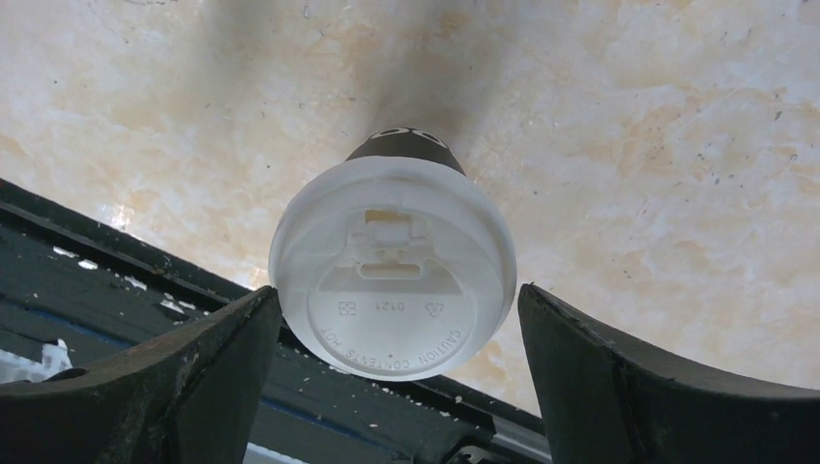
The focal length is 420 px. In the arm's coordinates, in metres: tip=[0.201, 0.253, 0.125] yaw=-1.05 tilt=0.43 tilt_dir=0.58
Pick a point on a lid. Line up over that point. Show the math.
Lid: pixel (394, 253)
Spot straight below the gripper: (399, 292)
Gap right in the picture ≈ -0.001 m
Gap up in the picture ≈ 0.019 m
Picture right, in the arm's axes = (cos(yaw), sin(yaw)) = (cos(-1.05), sin(-1.05)) = (0.498, -0.867)
Picture up, in the arm's axes = (-sin(yaw), cos(yaw)) = (0.867, 0.498)
Move = gap right × picture right + gap up × picture up = -0.001 × (0.498, -0.867) + 0.019 × (0.867, 0.498) = (0.016, 0.010) m
Target = tip + move = (0.201, 0.253) + (0.016, 0.010) = (0.217, 0.263) m
Distance to move = √(0.016² + 0.010²) = 0.019 m
Lined up before the move (within 0.02 m)? 0.019 < 0.02, so yes
